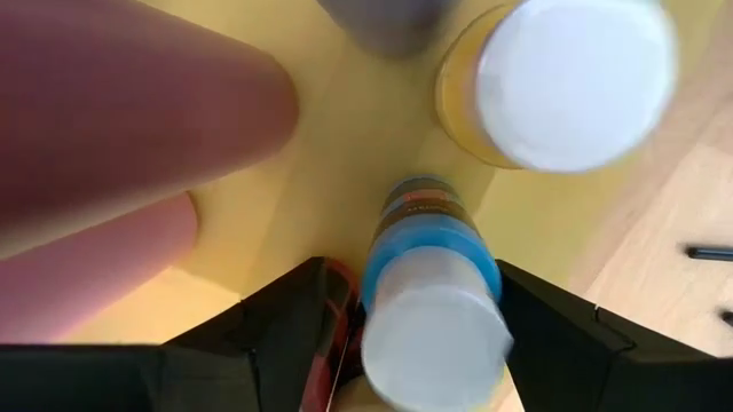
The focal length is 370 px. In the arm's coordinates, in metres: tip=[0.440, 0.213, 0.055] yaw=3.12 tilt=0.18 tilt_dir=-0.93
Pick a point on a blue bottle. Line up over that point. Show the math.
Blue bottle: at (430, 285)
Spot straight below the gripper: (404, 274)
Gap right in the picture ≈ 0.006 m
Gap up in the picture ≈ 0.016 m, ignoring height (the point only appears below the landing spot because of the viewpoint)
Picture right, in the arm's axes = (cos(yaw), sin(yaw)) = (cos(3.12), sin(3.12)) = (-1.000, 0.022)
Picture up, in the arm's axes = (-sin(yaw), cos(yaw)) = (-0.022, -1.000)
Move = gap right × picture right + gap up × picture up = 0.006 × (-1.000, 0.022) + 0.016 × (-0.022, -1.000) = (-0.006, -0.016) m
New position = tip + move = (0.440, 0.213) + (-0.006, -0.016) = (0.434, 0.197) m
Distance to move = √((-0.006)² + (-0.016)²) = 0.017 m
Lined up already (within 0.02 m)? 0.017 < 0.02, so yes
